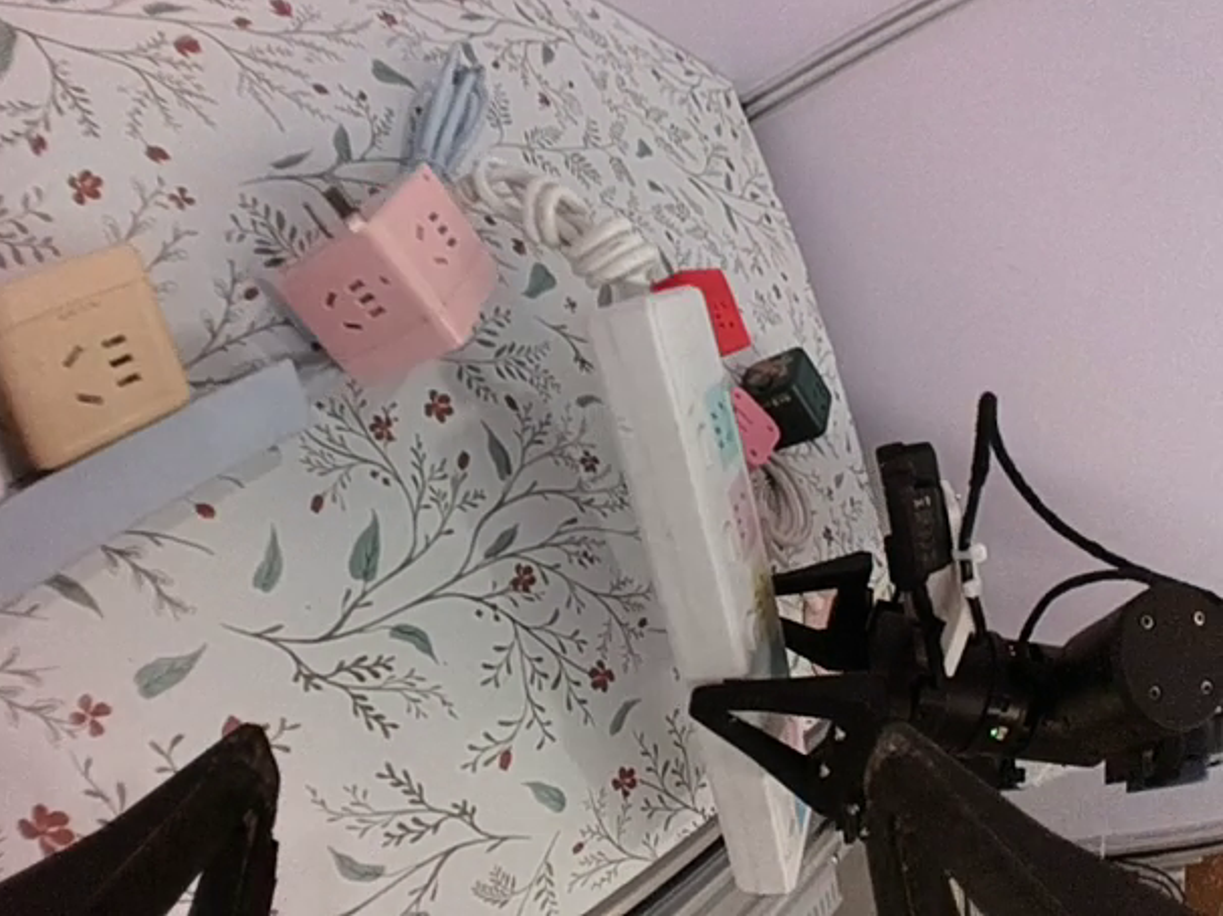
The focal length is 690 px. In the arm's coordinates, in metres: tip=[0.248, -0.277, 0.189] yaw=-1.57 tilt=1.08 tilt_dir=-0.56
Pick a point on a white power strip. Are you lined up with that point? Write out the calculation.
White power strip: at (654, 346)
Spot straight below the gripper: (212, 708)
Gap right in the picture ~ 0.100 m
Gap up in the picture ~ 0.137 m
Picture right, in the arm's axes = (cos(yaw), sin(yaw)) = (cos(-1.57), sin(-1.57)) = (0.001, -1.000)
Picture up, in the arm's axes = (-sin(yaw), cos(yaw)) = (1.000, 0.001)
Move = gap right * picture right + gap up * picture up = 0.100 * (0.001, -1.000) + 0.137 * (1.000, 0.001) = (0.137, -0.100) m
New position = tip + move = (0.248, -0.277) + (0.137, -0.100) = (0.385, -0.377) m
Distance to move = sqrt(0.137**2 + (-0.100)**2) = 0.170 m
Lined up (within 0.02 m)? 0.170 >= 0.02, so no
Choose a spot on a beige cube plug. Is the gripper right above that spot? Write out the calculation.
Beige cube plug: at (81, 356)
Spot straight below the gripper: (212, 708)
Gap right in the picture ~ -0.075 m
Gap up in the picture ~ 0.100 m
Picture right, in the arm's axes = (cos(yaw), sin(yaw)) = (cos(-1.57), sin(-1.57)) = (0.001, -1.000)
Picture up, in the arm's axes = (-sin(yaw), cos(yaw)) = (1.000, 0.001)
Move = gap right * picture right + gap up * picture up = -0.075 * (0.001, -1.000) + 0.100 * (1.000, 0.001) = (0.100, 0.075) m
New position = tip + move = (0.248, -0.277) + (0.100, 0.075) = (0.348, -0.202) m
Distance to move = sqrt(0.100**2 + 0.075**2) = 0.125 m
Lined up (within 0.02 m)? 0.125 >= 0.02, so no
